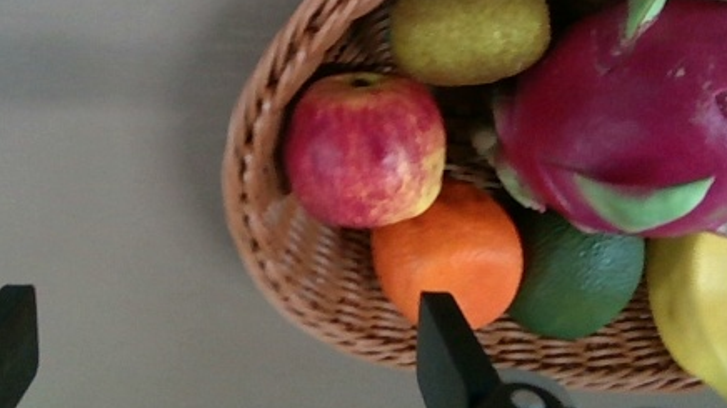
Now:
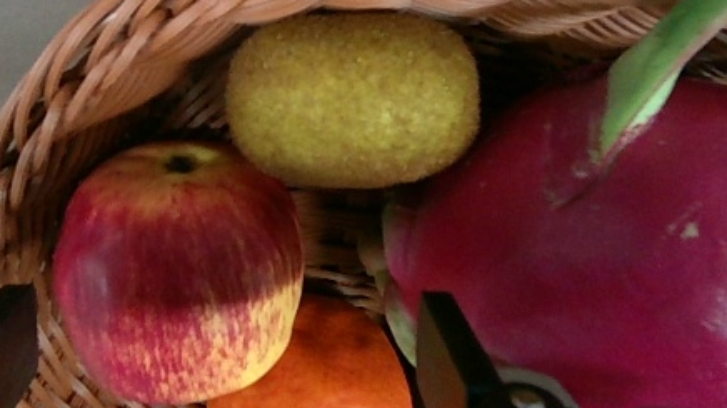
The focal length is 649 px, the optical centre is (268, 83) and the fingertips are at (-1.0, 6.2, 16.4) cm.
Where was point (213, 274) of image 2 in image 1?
[399, 138]
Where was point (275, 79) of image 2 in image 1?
[428, 18]
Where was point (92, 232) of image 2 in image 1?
[321, 122]
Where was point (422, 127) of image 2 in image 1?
[519, 38]
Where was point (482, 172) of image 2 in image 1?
[556, 63]
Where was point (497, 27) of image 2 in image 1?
out of view
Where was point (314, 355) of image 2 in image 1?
[450, 205]
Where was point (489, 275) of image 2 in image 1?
[564, 121]
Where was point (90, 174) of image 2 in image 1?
[304, 94]
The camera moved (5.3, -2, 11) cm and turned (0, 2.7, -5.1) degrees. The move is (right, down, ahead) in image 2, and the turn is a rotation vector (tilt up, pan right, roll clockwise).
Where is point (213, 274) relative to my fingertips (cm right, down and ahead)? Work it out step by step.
Same point in image 1: (399, 138)
Lens distortion: small
Without the rotation = (399, 138) rotated by (0, -2.7, 5.1) degrees = (362, 148)
Parallax in x = 362 - 213 = 149 px
Pixels from centre = 362 - 268 = 94 px
Depth = (focal length * move right - pixels from centre * move ahead) / parallax = (649 * 5.3 - 94 * 11) / 149 = (3439.7 - 1034) / 149 = 2405.7 / 149 = 16.1 cm
Right of the camera = (x - centre x) * depth / focal length = (213 - 268) * 16.1 / 649 = -1.4 cm
Down from the camera = (y - centre y) * depth / focal length = (274 - 83) * 16.1 / 649 = 4.7 cm
From the fingertips = (right, down, depth) - fingertips = (-1.4, 4.7, 16.1) - (-1.0, 6.2, 16.4) = (-0.4, -1.5, -0.3) cm
Between the fingers? maybe
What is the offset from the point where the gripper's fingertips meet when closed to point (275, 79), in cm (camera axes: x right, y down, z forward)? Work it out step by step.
Same point in image 1: (428, 18)
Lens distortion: small
Without the rotation = (428, 18) rotated by (0, -2.7, 5.1) degrees = (401, 32)
Parallax in x = 401 - 275 = 126 px
Pixels from centre = 401 - 268 = 133 px
Depth = (focal length * move right - pixels from centre * move ahead) / parallax = (649 * 5.3 - 133 * 11) / 126 = (3439.7 - 1463) / 126 = 1976.7 / 126 = 15.7 cm
Right of the camera = (x - centre x) * depth / focal length = (275 - 268) * 15.7 / 649 = 0.2 cm
Down from the camera = (y - centre y) * depth / focal length = (79 - 83) * 15.7 / 649 = -0.1 cm
From the fingertips = (right, down, depth) - fingertips = (0.2, -0.1, 15.7) - (-1.0, 6.2, 16.4) = (1.2, -6.3, -0.7) cm
Between the fingers? no
